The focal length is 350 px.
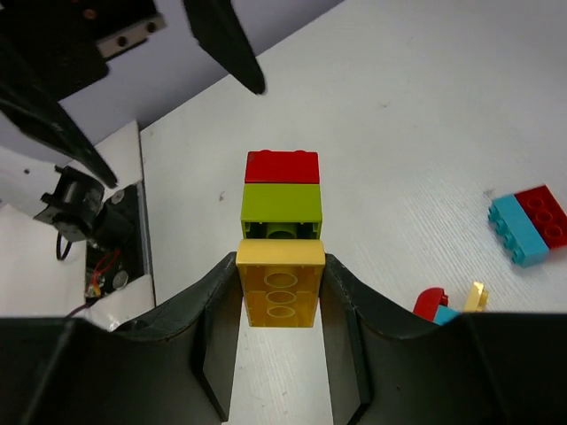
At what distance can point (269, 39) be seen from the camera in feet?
2.354

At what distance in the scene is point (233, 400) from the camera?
1.259 ft

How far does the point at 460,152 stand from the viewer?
16.18 inches

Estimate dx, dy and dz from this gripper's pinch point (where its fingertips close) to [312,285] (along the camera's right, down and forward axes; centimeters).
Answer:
(1.2, 0.8, -1.4)

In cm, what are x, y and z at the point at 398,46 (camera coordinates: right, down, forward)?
(18.3, -25.5, 53.7)

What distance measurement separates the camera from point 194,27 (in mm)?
205

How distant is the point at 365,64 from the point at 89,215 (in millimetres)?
473

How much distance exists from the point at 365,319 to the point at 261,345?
35.2cm

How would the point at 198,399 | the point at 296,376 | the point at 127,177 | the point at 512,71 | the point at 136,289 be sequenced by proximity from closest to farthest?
the point at 198,399 → the point at 296,376 → the point at 512,71 → the point at 136,289 → the point at 127,177

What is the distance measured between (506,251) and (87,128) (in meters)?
0.792

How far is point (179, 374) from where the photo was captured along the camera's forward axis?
6.1 cm

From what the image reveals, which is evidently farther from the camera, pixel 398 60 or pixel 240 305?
pixel 398 60

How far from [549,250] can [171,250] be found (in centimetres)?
47.0

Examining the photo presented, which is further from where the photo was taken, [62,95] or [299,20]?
[299,20]

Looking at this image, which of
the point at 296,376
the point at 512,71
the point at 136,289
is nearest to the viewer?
the point at 296,376

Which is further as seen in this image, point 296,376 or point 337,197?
point 337,197

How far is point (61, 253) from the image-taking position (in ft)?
2.096

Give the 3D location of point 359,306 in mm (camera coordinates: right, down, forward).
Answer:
(19, 24, 86)

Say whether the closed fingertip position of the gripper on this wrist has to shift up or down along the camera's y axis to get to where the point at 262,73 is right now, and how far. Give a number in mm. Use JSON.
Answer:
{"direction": "up", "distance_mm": 94}

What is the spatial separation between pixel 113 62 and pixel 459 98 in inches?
23.95

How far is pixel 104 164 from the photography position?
6.36 inches

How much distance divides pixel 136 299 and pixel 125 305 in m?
0.022

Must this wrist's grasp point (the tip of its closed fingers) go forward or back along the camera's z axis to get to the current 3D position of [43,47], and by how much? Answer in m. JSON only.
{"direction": "forward", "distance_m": 0.026}

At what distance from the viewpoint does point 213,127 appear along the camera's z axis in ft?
2.079

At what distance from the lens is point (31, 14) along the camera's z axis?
6.48 inches

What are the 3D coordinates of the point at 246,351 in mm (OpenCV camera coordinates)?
(-39, 164, 404)

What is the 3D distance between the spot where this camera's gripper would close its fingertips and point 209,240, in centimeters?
37.5
